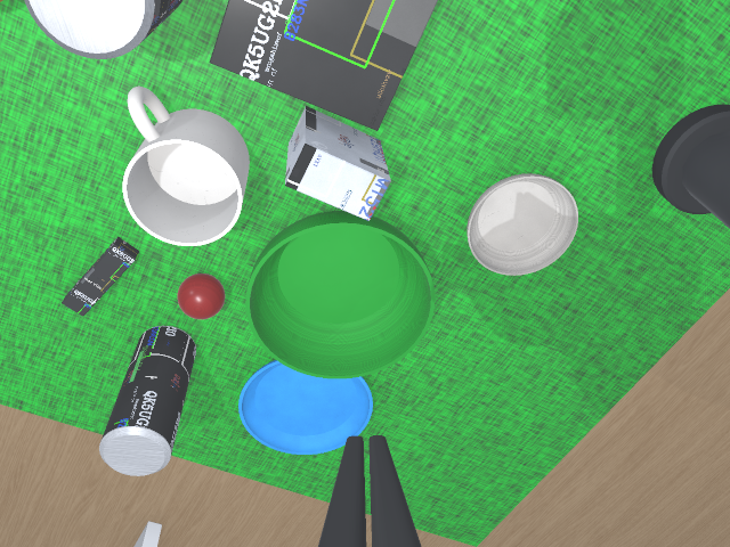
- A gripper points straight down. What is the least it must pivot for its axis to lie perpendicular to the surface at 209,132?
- 90°.
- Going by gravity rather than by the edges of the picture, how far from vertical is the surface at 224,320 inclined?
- 90°.
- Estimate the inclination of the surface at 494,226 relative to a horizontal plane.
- 0°.
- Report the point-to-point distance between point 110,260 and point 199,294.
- 79 mm.
